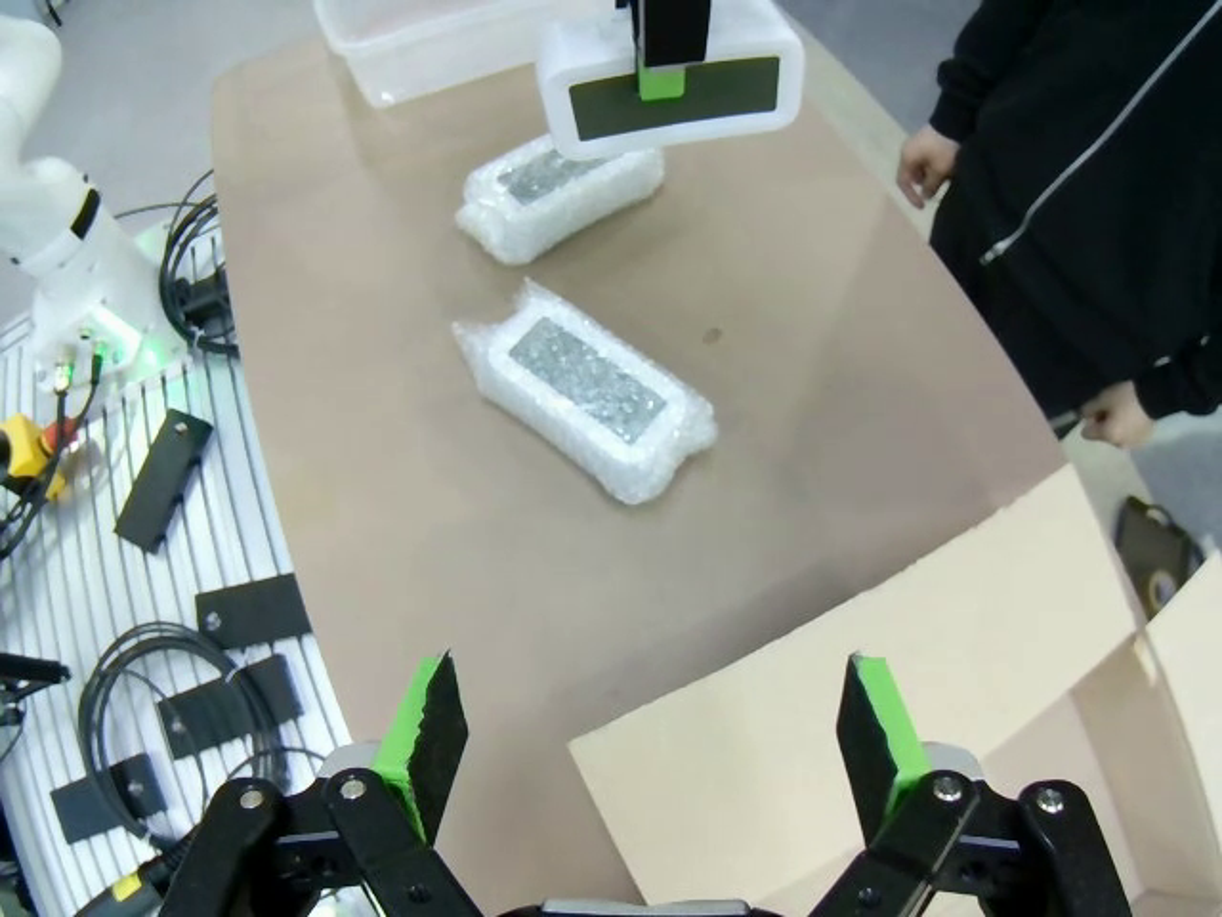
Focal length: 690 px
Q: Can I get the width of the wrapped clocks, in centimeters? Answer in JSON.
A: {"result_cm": 8.2}
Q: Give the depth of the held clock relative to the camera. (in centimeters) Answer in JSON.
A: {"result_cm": 30.9}
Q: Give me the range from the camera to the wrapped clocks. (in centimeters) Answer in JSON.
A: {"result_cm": 45.2}
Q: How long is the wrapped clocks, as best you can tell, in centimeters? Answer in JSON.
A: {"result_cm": 15.7}
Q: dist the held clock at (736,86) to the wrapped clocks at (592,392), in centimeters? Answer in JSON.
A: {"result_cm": 21.6}
